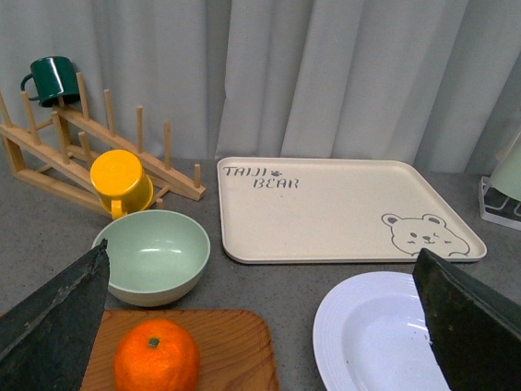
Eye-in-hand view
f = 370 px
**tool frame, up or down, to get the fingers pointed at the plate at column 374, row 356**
down

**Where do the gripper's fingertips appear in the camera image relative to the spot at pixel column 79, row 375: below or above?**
above

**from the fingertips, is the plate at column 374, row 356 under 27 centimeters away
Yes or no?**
no

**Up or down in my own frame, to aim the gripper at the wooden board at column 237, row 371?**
down

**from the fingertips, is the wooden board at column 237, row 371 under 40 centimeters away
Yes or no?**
yes

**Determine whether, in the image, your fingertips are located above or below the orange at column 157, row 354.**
above

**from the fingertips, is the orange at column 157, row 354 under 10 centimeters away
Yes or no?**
no

